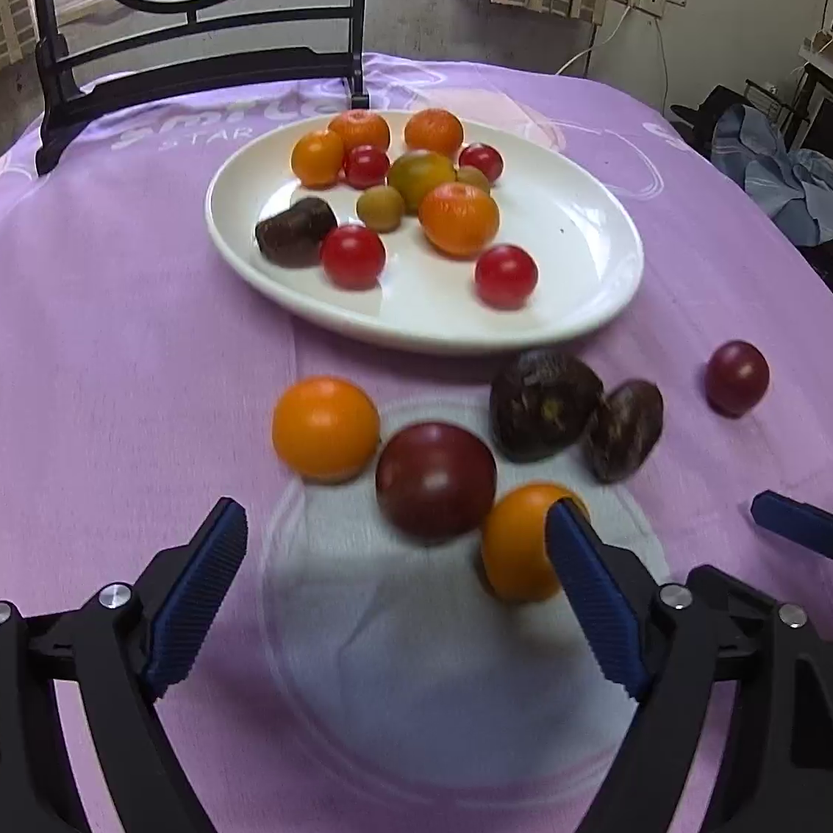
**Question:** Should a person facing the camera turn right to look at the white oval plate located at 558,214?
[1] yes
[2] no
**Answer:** [2]

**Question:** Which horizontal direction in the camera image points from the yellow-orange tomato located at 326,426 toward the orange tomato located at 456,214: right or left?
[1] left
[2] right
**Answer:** [2]

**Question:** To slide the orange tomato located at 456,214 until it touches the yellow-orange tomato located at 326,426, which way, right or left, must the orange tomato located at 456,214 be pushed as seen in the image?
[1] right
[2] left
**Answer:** [2]

